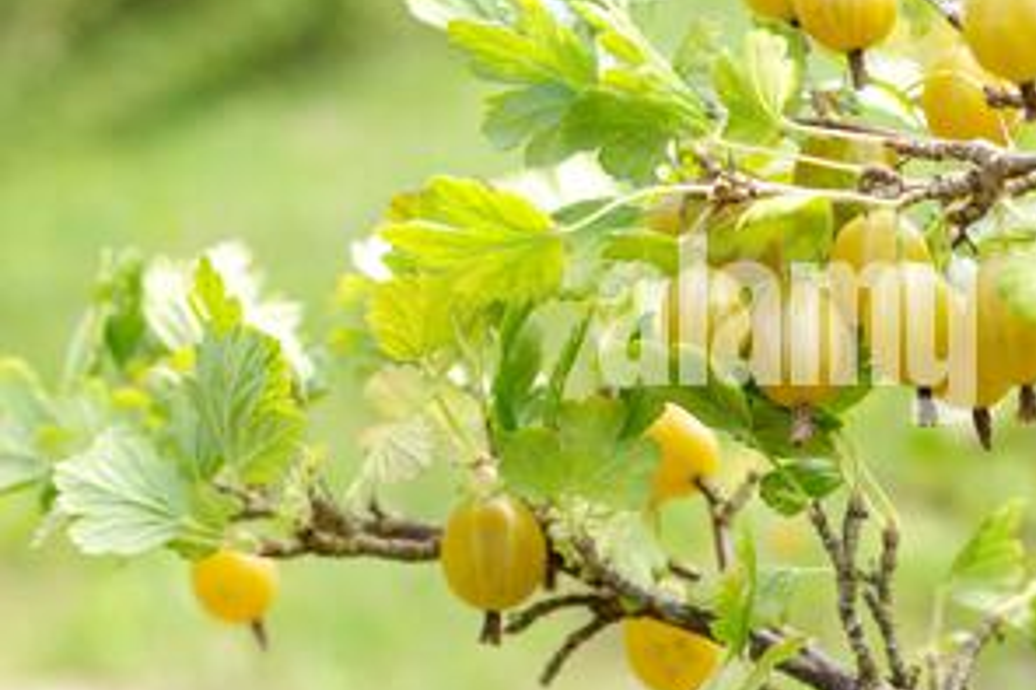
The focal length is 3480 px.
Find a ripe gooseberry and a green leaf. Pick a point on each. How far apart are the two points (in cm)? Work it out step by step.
Ripe gooseberry: pixel (1002, 352), depth: about 48.5 cm
Green leaf: pixel (236, 401), depth: about 53.2 cm
Offset across the image: about 11.5 cm
Depth offset = 53.2 - 48.5 = 4.7 cm
Distance = sqrt(offset across the image^2 + depth offset^2) = sqrt(11.5^2 + 4.7^2) = 12.4 cm
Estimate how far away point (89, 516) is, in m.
0.531
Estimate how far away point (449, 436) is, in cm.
53.9
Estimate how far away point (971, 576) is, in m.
0.586
